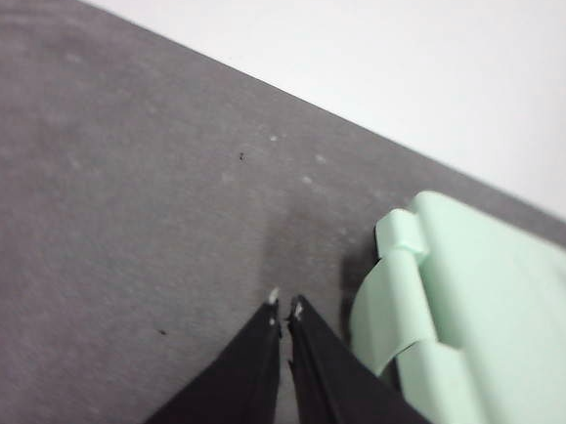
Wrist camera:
Q1. For this photo, is point column 406, row 147 or point column 352, row 187 closer to the camera? Reply in plain English.
A1. Measured from the camera, the closer of point column 406, row 147 and point column 352, row 187 is point column 352, row 187.

Q2. depth check: point column 306, row 123 vs point column 136, row 109, which is farther
Reply in plain English.
A2. Between point column 306, row 123 and point column 136, row 109, the object deeper in the scene is point column 306, row 123.

Q3. Tell me the distance between point column 498, row 33 and point column 138, row 48. Use metres. Reply in plain English.
A3. The distance from point column 498, row 33 to point column 138, row 48 is 0.498m.

